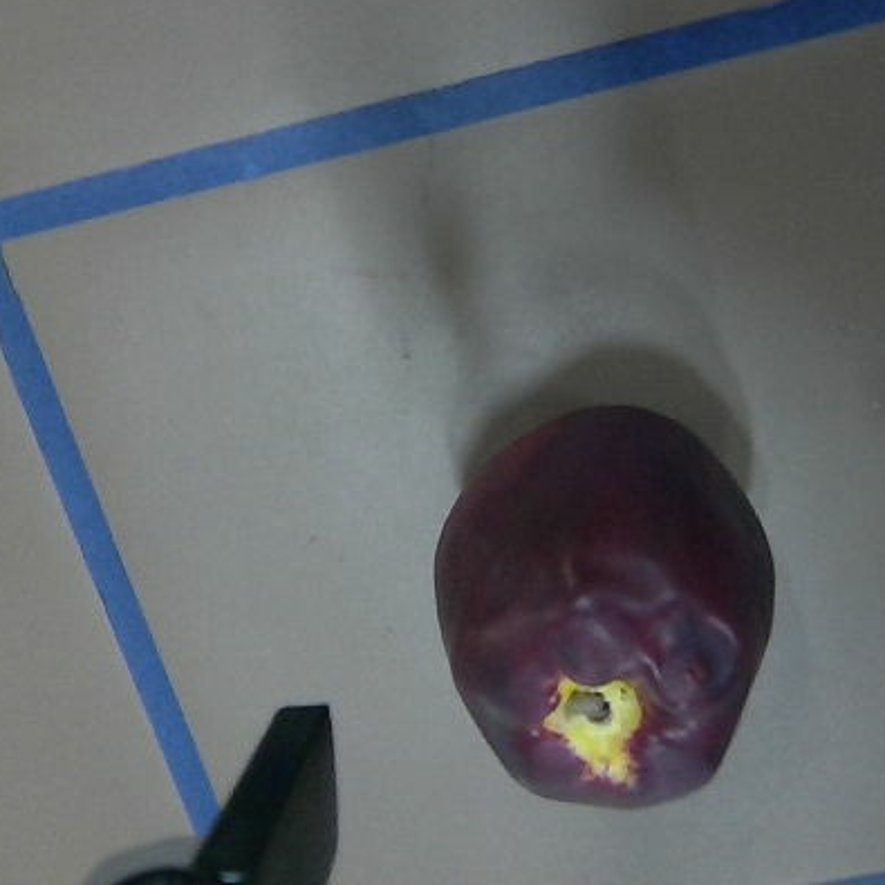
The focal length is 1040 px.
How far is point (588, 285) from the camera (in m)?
0.244
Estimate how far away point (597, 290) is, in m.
0.245
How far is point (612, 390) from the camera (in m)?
0.251
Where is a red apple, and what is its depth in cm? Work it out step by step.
Location: (606, 559)
Opposite edges: (438, 606), (771, 606)
Size in pixels = 771 - 438 = 333 px
True size ≈ 7.0 cm
Distance = focal length · true size / size in pixels = 1040 · 7.0 / 333 = 21.9 cm
